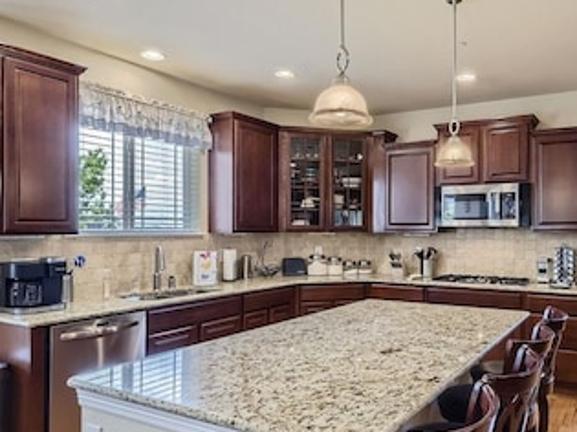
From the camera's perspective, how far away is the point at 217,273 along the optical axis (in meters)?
4.95

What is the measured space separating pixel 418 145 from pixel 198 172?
2.19 meters

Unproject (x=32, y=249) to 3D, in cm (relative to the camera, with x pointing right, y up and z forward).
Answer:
(-167, -23, 371)

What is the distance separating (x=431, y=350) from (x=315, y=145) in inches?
143

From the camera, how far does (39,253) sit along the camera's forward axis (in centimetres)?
374

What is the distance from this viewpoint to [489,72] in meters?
4.10

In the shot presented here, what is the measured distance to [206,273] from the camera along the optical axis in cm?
476

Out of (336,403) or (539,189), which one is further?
(539,189)

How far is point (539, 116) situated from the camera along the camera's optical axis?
474cm

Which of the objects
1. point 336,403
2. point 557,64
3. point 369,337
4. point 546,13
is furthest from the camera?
point 557,64

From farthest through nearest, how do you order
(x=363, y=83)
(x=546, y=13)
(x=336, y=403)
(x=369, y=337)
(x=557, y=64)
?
1. (x=363, y=83)
2. (x=557, y=64)
3. (x=546, y=13)
4. (x=369, y=337)
5. (x=336, y=403)

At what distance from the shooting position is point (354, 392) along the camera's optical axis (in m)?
1.58

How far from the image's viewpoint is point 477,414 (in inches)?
57.6

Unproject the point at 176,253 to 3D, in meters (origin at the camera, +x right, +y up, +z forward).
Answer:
(-0.95, -0.34, 4.74)

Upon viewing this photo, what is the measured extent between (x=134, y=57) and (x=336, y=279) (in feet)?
8.82

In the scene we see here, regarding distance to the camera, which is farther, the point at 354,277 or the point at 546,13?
the point at 354,277

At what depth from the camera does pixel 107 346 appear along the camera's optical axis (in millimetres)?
3342

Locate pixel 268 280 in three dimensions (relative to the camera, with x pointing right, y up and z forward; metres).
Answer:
(-0.16, -0.64, 5.06)

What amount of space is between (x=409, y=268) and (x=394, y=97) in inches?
72.0

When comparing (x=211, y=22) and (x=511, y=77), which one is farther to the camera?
(x=511, y=77)

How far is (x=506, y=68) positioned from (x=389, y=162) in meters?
1.65

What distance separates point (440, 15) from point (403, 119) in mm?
2595

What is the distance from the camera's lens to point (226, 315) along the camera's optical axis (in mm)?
4212
